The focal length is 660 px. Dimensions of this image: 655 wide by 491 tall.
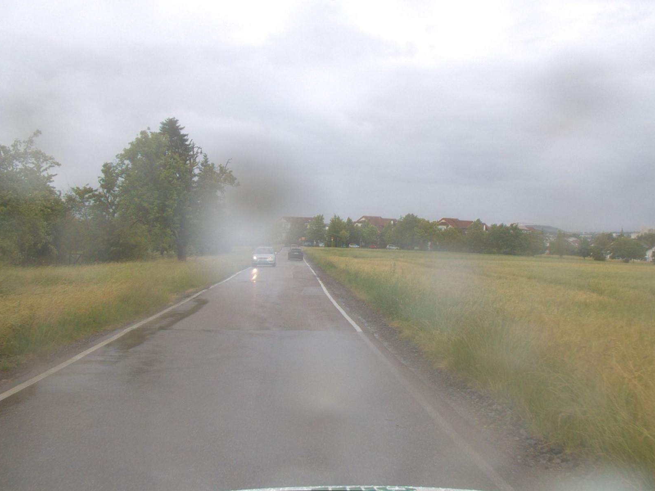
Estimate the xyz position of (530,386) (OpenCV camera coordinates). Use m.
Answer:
(2.01, 1.33, 6.54)

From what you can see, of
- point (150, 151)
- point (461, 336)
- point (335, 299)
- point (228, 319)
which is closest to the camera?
point (461, 336)

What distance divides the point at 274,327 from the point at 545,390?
7397 millimetres

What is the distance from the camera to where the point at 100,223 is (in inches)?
2175

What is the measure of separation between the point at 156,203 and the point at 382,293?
29.2 m

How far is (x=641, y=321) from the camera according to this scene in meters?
11.3

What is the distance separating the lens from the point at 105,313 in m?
13.1

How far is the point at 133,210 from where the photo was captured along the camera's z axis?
42.8 meters

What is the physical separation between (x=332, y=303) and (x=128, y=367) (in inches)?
389

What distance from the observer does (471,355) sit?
803 centimetres

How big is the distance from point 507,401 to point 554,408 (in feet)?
2.89

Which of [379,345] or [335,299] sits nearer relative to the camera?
[379,345]

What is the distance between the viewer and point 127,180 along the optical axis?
46.5 meters

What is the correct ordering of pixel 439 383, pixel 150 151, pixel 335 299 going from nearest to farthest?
pixel 439 383, pixel 335 299, pixel 150 151

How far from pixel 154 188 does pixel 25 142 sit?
2956cm

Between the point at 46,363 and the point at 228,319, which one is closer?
the point at 46,363

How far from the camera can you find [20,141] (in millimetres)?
15661

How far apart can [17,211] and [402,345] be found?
9466mm

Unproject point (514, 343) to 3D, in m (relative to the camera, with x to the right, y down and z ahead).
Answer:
(2.31, 1.15, 8.14)

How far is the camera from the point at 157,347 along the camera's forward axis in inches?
409

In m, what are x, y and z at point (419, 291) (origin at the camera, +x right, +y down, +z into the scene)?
(1.99, 0.96, 14.38)

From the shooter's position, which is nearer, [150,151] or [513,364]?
[513,364]

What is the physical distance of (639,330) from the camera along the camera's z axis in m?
10.1
